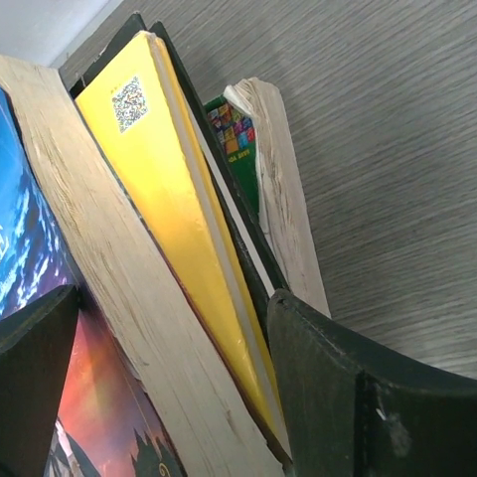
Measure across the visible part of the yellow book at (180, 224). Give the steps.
Real span: about 15.2 cm
Edges: (114, 59), (259, 420)
Apparent span = sqrt((259 - 114)^2 + (420 - 59)^2) = 389 px
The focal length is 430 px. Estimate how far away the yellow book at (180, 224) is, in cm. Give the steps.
Distance = focal length * real span / apparent span = 430 * 15.2 / 389 = 16.8 cm
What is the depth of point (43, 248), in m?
0.162
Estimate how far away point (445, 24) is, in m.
0.190
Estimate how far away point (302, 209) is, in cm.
22.8
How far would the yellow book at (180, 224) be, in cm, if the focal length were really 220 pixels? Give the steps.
Distance = focal length * real span / apparent span = 220 * 15.2 / 389 = 8.6 cm
